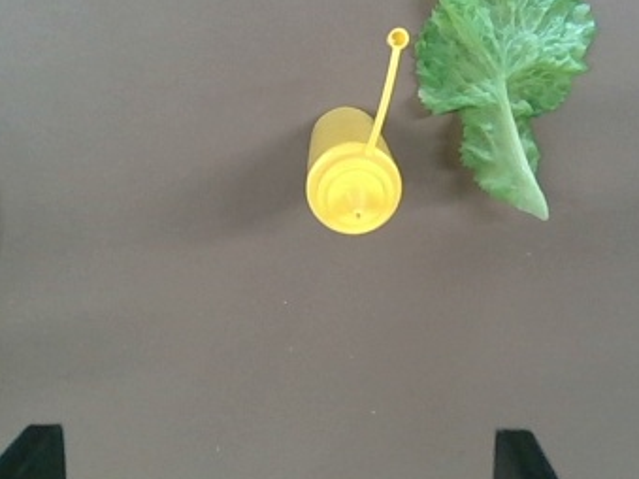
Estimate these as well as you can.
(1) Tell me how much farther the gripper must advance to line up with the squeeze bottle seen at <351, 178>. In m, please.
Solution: 0.193m
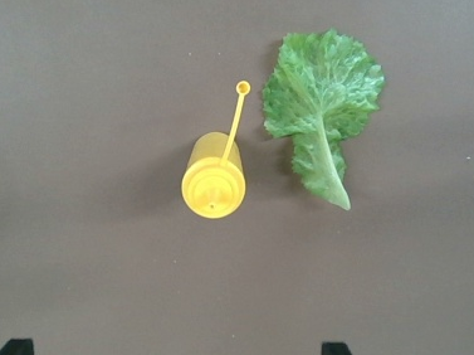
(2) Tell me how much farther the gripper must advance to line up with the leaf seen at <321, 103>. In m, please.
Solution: 0.313m
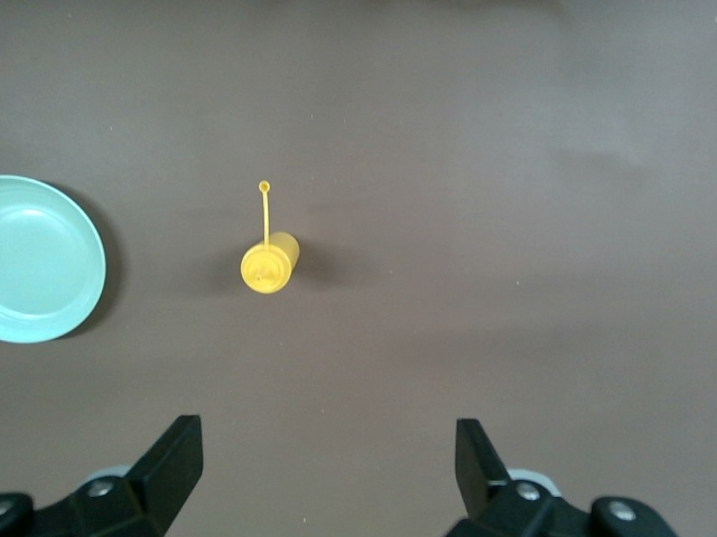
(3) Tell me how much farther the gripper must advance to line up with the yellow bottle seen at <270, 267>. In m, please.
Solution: 0.242m
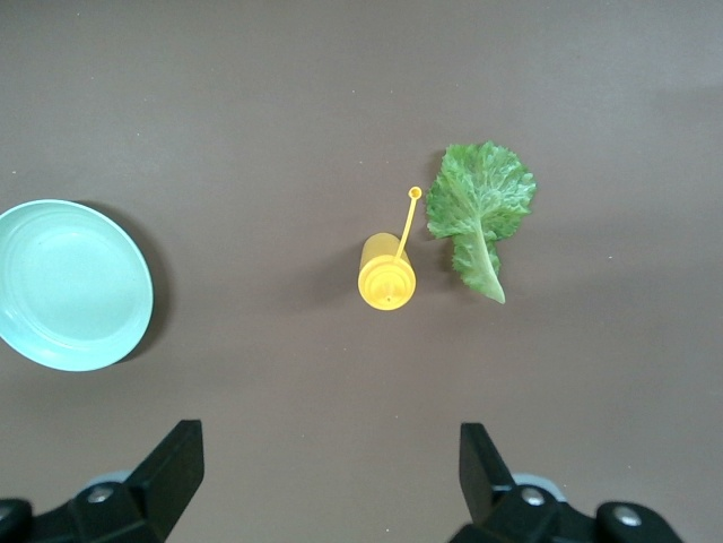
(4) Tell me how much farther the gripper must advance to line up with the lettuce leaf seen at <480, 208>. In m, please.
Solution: 0.313m
